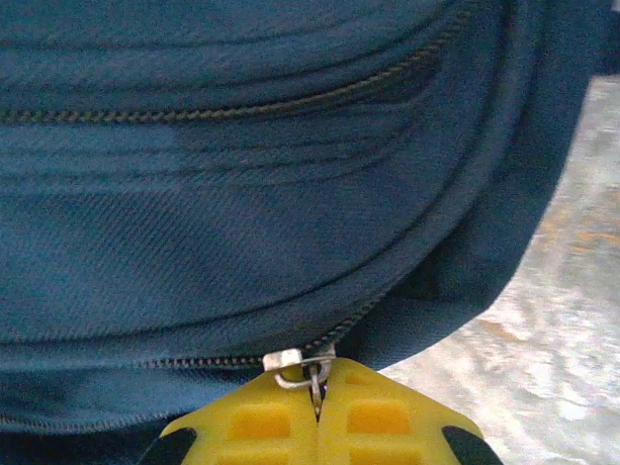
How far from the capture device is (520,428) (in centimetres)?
17.0

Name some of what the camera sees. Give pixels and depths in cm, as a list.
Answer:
- zipper (191,363): 7.3 cm

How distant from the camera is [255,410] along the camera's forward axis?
0.234 ft

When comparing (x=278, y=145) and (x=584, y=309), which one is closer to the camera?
(x=278, y=145)

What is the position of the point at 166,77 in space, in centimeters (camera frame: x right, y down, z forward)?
(-2.1, -2.3, 5.7)

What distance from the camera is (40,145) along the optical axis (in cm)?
5.8

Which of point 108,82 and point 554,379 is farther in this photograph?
point 554,379

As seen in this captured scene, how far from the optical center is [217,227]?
67 mm

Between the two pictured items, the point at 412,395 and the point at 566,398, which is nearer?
the point at 412,395

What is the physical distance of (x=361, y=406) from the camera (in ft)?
0.23

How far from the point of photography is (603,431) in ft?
0.54

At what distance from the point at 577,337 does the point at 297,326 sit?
0.490 ft

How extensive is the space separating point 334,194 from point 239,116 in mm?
22

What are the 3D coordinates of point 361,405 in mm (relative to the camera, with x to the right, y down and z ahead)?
(9, 31, 71)

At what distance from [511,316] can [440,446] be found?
5.10 inches

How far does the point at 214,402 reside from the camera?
72 millimetres

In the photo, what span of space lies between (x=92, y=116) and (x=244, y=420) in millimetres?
56

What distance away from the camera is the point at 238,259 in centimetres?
6.9
